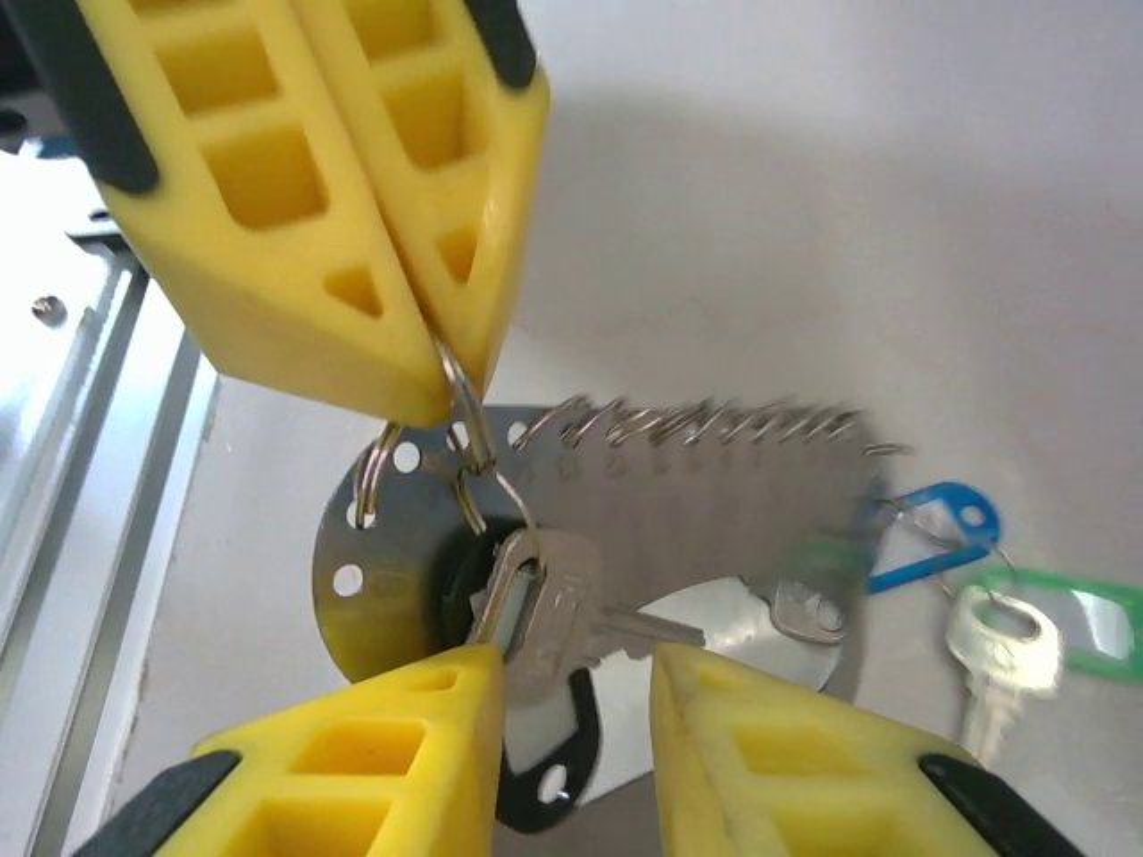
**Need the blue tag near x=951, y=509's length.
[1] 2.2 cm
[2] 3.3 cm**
[2]

